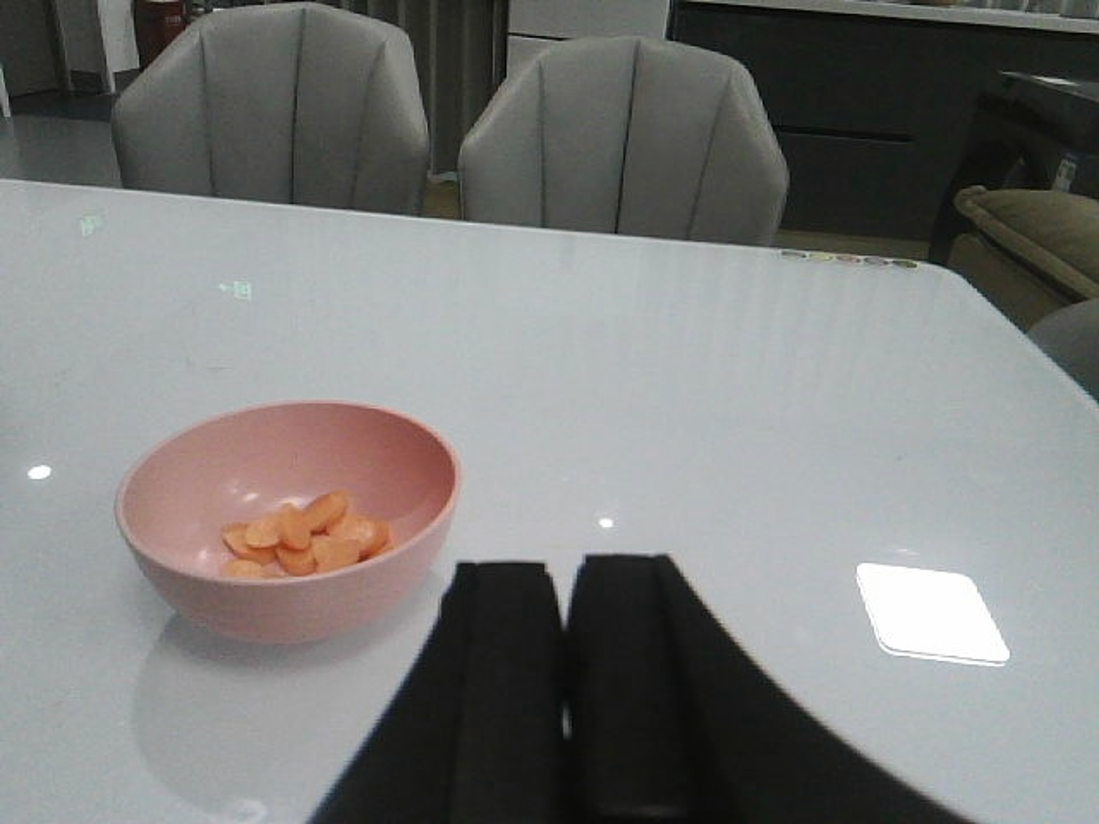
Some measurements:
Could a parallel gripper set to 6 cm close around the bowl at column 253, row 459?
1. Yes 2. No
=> 2
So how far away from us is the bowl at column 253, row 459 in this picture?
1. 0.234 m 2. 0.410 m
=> 2
